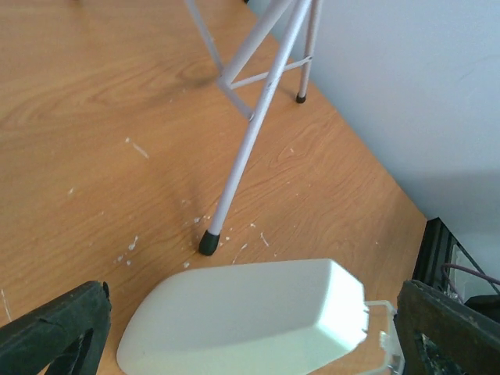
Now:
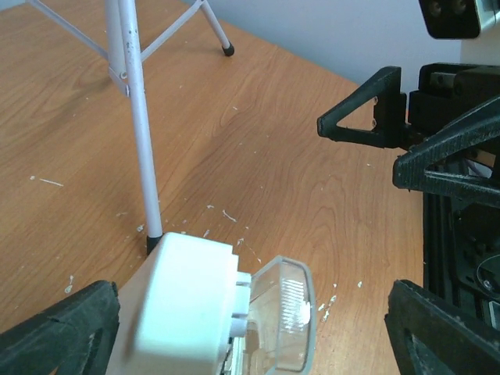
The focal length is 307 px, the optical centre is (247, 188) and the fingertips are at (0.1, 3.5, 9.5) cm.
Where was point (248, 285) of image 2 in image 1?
[368, 312]
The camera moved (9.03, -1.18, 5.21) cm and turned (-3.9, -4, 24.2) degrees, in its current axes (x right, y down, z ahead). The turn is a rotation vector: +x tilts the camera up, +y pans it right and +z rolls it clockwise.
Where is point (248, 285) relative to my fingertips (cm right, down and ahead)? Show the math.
Same point in image 1: (368, 312)
Lens distortion: small
Corrected for the turn = (368, 312) rotated by (3.9, 4, -24.2) degrees = (427, 228)
Disparity in x = 427 − 248 = 179 px
Pixels from centre = 427 − 247 = 180 px
Depth = (focal length × move right − pixels from centre × move ahead) ÷ disparity = (307 × 9.03 − 180 × 5.21) ÷ 179 = (2772.21 − 937.8) ÷ 179 = 1834.41 ÷ 179 = 10.2 cm
Right of the camera = (x − centre x) × depth ÷ focal length = (248 − 247) × 10.2 ÷ 307 = 0.0 cm
Down from the camera = (y − centre y) × depth ÷ focal length = (285 − 188) × 10.2 ÷ 307 = 3.2 cm
From the fingertips = (right, down, depth) − fingertips = (0.0, 3.2, 10.2) − (0.1, 3.5, 9.5) = (-0.1, -0.3, 0.7) cm
Between the fingers? maybe
